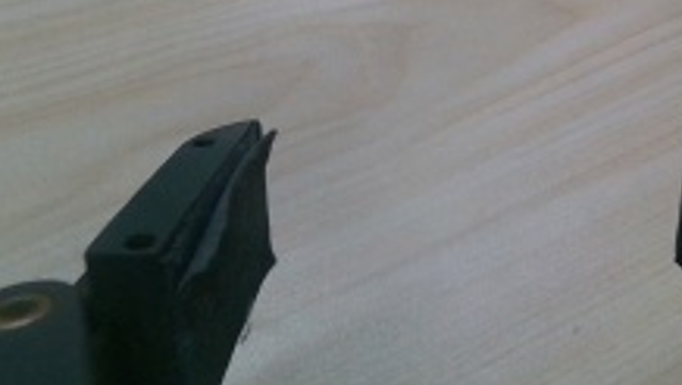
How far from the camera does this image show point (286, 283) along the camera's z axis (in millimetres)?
154

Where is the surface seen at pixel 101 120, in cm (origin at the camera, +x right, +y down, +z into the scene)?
(-5.8, -1.8, 17.2)

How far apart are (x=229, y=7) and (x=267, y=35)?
0.015m

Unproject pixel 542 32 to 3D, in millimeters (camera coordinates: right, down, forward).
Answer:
(59, -47, 191)

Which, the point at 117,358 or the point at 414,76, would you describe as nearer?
the point at 117,358

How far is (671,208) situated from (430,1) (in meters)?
0.088

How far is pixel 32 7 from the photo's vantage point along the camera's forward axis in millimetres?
189

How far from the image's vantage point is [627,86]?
0.600 feet

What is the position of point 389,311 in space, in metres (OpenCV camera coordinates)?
(0.011, 0.026, 0.151)

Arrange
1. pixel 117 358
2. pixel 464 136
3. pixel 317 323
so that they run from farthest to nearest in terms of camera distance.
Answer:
pixel 464 136 > pixel 317 323 > pixel 117 358

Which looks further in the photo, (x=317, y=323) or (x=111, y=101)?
(x=111, y=101)

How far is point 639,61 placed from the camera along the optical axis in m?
0.187

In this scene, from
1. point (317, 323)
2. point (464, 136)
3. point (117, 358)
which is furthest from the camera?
point (464, 136)

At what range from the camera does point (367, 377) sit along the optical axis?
0.474 feet

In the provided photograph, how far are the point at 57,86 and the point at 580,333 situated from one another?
14.0 cm

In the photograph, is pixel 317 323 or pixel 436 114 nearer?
pixel 317 323

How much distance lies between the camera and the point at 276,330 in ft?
0.488

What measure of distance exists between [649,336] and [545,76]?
0.074m

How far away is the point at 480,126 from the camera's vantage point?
0.573 feet

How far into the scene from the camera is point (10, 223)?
159 millimetres

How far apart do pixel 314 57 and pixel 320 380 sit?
8.5 centimetres

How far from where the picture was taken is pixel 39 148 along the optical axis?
0.553ft

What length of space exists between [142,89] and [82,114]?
0.050ft
